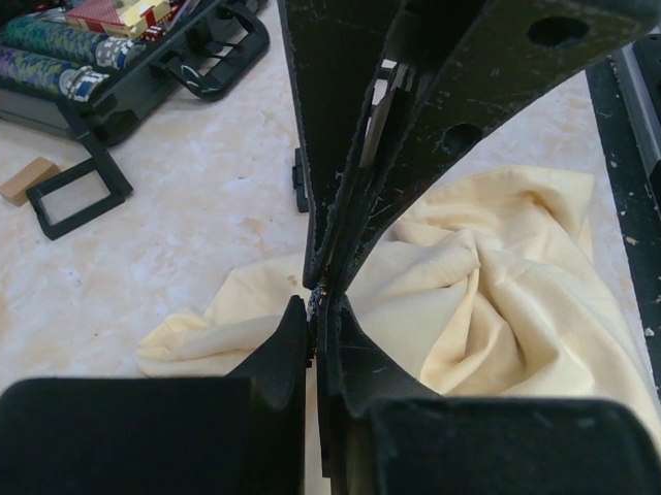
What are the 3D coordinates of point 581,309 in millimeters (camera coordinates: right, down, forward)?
(141, 35, 252)

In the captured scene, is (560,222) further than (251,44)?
No

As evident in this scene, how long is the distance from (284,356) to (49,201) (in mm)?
399

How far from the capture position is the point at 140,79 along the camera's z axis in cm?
43.1

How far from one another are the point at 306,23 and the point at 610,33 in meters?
0.044

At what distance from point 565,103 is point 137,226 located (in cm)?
40.0

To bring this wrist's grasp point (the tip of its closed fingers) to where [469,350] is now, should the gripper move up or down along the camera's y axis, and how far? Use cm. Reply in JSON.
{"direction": "down", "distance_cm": 4.3}

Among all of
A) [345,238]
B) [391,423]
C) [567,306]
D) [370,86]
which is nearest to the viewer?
[391,423]

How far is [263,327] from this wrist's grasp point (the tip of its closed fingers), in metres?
0.118

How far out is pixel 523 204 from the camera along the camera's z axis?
322 mm

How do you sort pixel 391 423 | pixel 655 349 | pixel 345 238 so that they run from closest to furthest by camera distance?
pixel 391 423 → pixel 345 238 → pixel 655 349

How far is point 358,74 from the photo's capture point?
0.080 metres

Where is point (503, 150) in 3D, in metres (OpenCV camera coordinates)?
(0.149, -0.084, 0.387)

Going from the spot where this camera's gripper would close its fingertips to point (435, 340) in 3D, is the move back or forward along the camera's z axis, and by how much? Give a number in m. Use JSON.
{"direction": "forward", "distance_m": 0.096}

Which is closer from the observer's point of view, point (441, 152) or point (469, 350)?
point (441, 152)

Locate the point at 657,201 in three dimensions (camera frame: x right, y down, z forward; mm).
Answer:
(257, -36, 353)

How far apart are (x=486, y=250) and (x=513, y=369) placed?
8.1cm

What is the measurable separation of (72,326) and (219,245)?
0.395 feet

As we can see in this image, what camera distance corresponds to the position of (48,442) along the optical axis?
3.1cm

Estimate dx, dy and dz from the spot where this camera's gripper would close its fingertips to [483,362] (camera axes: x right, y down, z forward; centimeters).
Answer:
(9.3, 4.9, 11.5)

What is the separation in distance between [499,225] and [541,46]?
11.18 inches

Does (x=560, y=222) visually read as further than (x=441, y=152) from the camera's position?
Yes

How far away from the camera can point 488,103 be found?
81 mm

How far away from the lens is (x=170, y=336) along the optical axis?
281 millimetres

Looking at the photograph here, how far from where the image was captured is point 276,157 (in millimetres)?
408

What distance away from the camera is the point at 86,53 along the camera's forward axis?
1.436 ft

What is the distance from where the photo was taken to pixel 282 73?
488 millimetres
